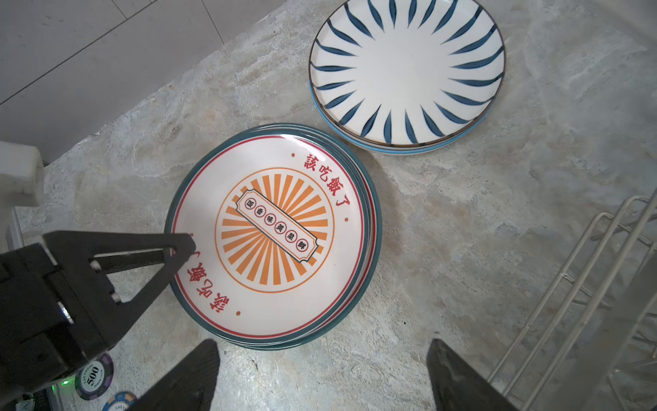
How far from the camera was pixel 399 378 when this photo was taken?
8.01 inches

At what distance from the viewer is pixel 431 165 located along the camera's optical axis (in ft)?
0.81

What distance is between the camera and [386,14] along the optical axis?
0.911 ft

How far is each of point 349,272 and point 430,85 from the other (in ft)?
0.69

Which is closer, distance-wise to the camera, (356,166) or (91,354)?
(91,354)

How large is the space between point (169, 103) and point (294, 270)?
28.2 cm

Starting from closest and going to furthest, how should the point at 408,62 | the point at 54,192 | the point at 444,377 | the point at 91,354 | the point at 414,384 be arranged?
the point at 444,377 → the point at 91,354 → the point at 414,384 → the point at 408,62 → the point at 54,192

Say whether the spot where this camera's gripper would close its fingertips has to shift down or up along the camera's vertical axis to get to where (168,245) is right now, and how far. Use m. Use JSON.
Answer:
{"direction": "up", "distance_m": 0.033}

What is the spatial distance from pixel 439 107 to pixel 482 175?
0.08m

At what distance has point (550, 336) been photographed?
19.7 centimetres

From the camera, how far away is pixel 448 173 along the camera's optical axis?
0.24m

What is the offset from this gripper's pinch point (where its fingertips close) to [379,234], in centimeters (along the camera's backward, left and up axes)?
(-10.5, -5.5, 4.0)

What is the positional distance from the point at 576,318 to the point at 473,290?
82 mm

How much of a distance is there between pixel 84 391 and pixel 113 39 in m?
0.40

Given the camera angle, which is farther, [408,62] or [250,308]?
[408,62]

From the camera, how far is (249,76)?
307 millimetres

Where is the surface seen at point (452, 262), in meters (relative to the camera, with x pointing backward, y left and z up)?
(-0.221, -0.130, -0.037)

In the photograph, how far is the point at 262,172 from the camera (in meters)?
0.23

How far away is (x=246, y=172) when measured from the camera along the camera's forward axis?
9.21 inches

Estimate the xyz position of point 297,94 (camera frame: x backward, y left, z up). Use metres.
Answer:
(-0.290, 0.024, 0.150)

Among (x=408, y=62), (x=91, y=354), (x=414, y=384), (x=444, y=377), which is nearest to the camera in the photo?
(x=444, y=377)

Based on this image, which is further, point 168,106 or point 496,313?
point 168,106

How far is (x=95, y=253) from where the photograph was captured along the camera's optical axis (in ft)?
0.47

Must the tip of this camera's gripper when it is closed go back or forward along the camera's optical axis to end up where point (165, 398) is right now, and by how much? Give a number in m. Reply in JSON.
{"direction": "back", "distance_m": 0.029}

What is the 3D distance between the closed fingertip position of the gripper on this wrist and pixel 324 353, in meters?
0.14

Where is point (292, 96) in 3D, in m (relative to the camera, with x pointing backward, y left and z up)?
(-0.290, 0.031, 0.147)

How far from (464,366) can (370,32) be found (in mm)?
325
